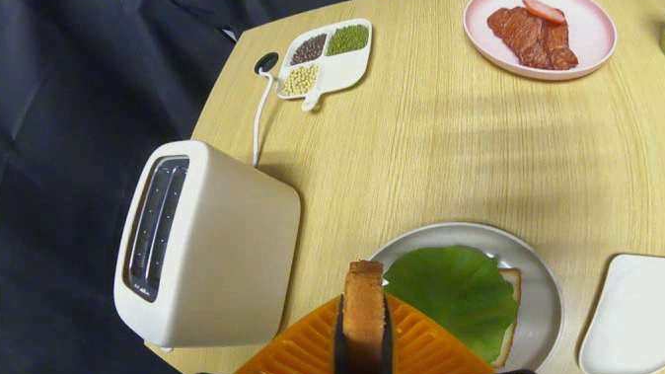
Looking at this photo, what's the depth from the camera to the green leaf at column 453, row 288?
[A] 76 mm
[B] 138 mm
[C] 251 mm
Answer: C
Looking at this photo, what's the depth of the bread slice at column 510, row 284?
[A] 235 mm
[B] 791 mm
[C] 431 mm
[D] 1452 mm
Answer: A
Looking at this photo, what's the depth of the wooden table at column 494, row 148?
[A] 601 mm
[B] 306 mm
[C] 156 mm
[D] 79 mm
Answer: B
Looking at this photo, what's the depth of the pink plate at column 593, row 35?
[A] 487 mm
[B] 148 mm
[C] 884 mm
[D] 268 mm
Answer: D
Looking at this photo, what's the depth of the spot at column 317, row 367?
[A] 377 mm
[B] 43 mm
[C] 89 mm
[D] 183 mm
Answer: C
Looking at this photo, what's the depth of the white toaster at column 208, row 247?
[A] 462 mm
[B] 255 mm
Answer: B
